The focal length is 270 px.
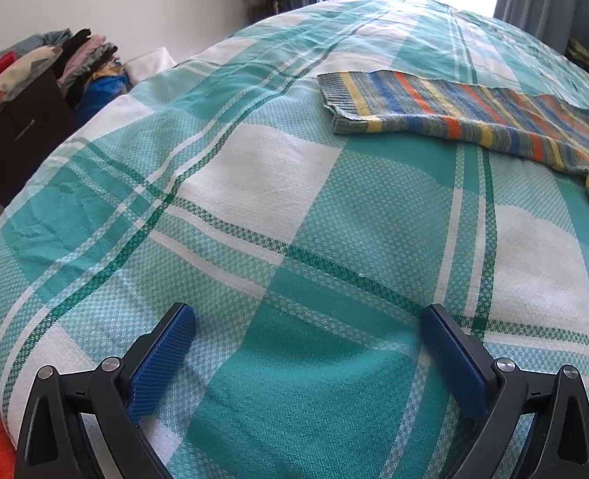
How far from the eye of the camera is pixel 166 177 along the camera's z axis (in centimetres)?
14.7

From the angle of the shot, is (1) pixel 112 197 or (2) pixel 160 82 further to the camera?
(2) pixel 160 82

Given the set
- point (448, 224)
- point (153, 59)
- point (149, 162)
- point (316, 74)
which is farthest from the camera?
point (153, 59)

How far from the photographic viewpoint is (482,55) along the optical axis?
283 millimetres

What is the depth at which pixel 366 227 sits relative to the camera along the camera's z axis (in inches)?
4.81

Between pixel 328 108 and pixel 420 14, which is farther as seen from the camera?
pixel 420 14

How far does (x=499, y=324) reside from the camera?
8.7 centimetres

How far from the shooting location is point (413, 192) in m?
0.130

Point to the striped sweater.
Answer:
(463, 114)

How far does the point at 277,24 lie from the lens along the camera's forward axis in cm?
33.6

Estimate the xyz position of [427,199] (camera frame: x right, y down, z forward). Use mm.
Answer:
(68, -20, 127)

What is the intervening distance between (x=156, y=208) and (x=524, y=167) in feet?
0.808

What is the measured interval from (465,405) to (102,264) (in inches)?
6.34

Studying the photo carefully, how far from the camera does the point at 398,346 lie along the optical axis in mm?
93

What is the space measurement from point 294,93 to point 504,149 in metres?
0.175

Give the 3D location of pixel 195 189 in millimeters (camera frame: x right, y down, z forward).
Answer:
(-54, -27, 141)

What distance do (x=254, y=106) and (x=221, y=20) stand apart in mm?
2078

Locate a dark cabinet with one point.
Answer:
(15, 136)

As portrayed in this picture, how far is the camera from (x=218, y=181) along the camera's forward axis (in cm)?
14.4
